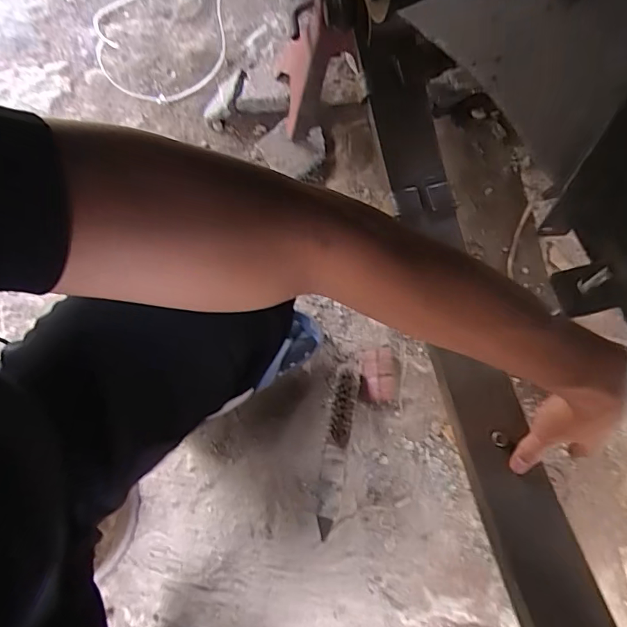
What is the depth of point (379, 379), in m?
0.682
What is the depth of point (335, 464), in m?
0.637
